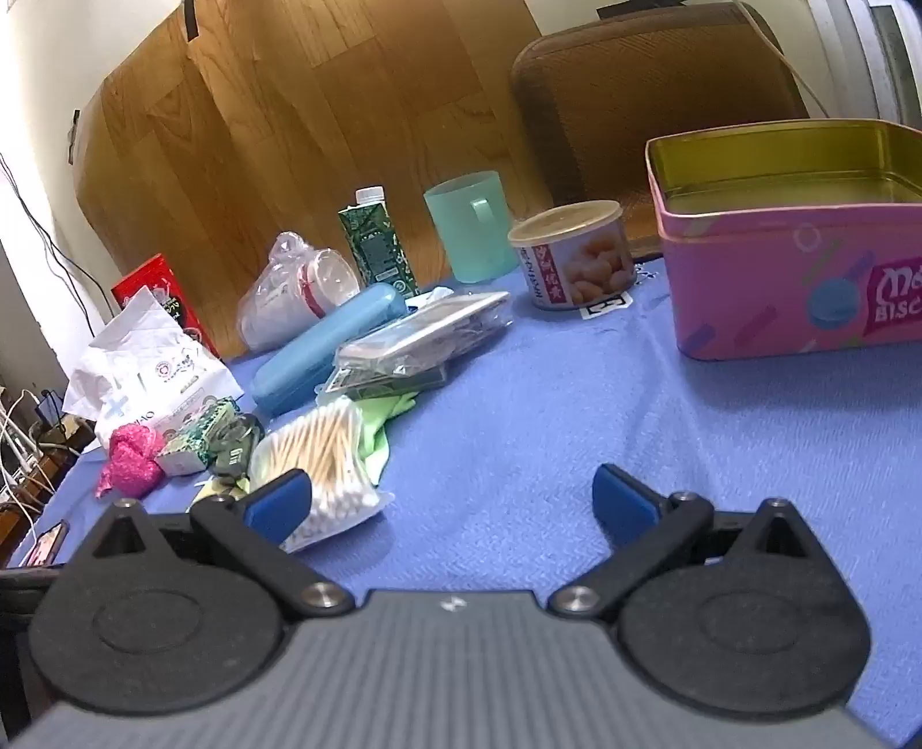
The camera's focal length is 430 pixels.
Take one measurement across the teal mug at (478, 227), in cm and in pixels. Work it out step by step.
Real size ≈ 7.3 cm
Edges: (440, 239), (510, 217)
Apparent size = √((510 − 440)² + (239 − 217)²) = 73 px
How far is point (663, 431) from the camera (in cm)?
15.5
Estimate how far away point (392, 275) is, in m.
0.41
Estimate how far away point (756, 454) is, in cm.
12.5
